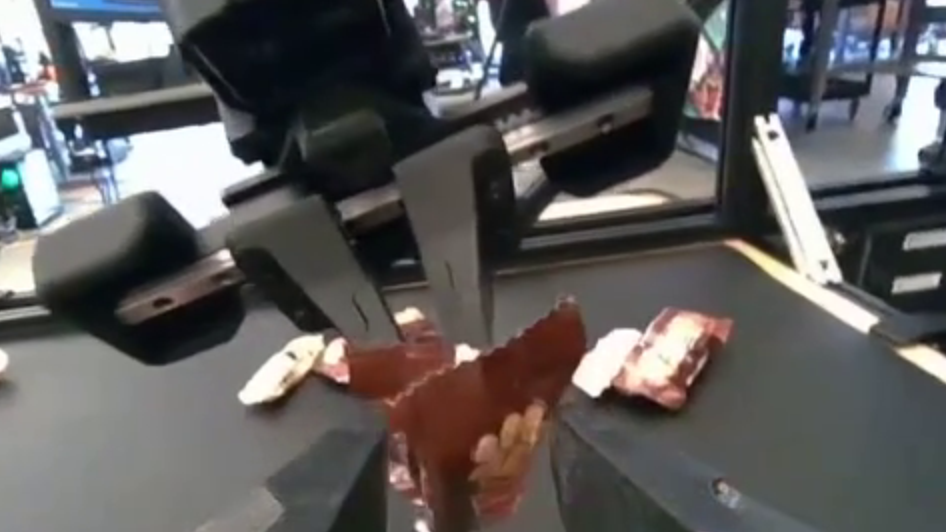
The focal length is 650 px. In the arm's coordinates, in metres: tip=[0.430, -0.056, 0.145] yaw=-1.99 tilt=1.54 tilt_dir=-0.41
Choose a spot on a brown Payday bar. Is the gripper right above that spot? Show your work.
Brown Payday bar: pixel (683, 337)
Going straight down, the gripper lands at: (471, 442)
Gap right in the image: about 0.139 m
Gap up in the image: about 0.262 m
Image right, in the arm's axes = (cos(yaw), sin(yaw)) = (cos(-1.99), sin(-1.99)) = (-0.407, -0.913)
Image up, in the arm's axes = (-sin(yaw), cos(yaw)) = (0.913, -0.407)
Move = gap right * image right + gap up * image up = 0.139 * (-0.407, -0.913) + 0.262 * (0.913, -0.407) = (0.183, -0.234) m
New position = tip + move = (0.430, -0.056) + (0.183, -0.234) = (0.613, -0.290) m
Distance to move = sqrt(0.183^2 + (-0.234)^2) = 0.297 m
Lined up (within 0.02 m)? 0.297 >= 0.02, so no
